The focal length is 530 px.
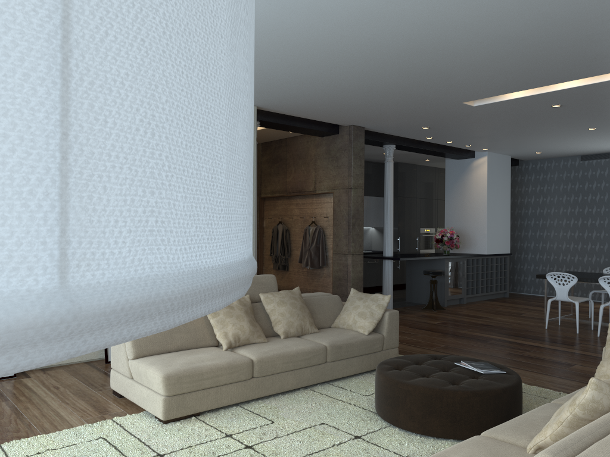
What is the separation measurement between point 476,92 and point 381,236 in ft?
22.2

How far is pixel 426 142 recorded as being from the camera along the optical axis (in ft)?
31.9

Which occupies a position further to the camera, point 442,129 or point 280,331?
point 442,129

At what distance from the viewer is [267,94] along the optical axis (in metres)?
6.30

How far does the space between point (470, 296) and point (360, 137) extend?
165 inches

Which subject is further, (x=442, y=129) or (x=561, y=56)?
(x=442, y=129)

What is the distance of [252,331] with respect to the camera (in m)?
4.56

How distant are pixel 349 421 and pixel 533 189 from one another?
31.2 ft

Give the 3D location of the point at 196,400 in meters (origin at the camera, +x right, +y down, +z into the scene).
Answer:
(-0.78, 1.25, 3.83)

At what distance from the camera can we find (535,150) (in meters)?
10.3

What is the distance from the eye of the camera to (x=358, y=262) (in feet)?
26.6

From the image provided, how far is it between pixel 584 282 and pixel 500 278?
336 cm

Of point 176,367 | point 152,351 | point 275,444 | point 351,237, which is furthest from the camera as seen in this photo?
point 351,237

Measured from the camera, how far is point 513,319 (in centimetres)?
841

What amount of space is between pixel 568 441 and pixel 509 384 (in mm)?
1924

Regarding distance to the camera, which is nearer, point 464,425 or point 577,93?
point 464,425

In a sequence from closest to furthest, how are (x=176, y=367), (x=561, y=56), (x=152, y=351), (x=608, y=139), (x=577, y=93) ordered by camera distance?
(x=176, y=367), (x=152, y=351), (x=561, y=56), (x=577, y=93), (x=608, y=139)

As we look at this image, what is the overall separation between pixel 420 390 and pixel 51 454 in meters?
2.33

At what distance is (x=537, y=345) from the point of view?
21.3ft

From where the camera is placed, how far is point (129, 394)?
13.4 ft

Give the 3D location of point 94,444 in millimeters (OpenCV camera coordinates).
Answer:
(-1332, 1366, 3342)

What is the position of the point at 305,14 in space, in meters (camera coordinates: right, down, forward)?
(0.00, -1.60, 3.93)

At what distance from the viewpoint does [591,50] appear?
4644mm
